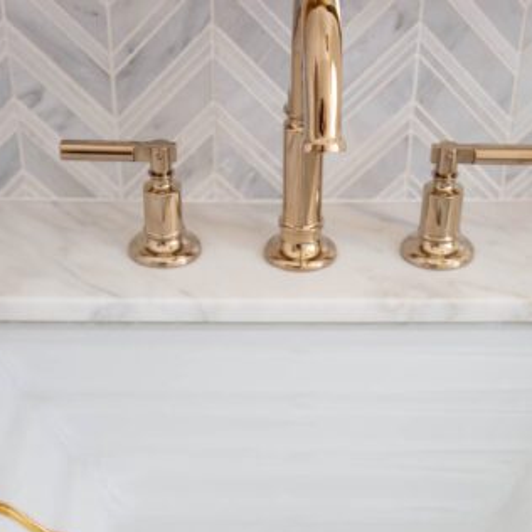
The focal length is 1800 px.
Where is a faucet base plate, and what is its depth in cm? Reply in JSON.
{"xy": [300, 253], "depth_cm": 134.4}
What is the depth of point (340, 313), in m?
1.324
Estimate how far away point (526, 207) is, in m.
1.438
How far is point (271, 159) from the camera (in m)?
1.407
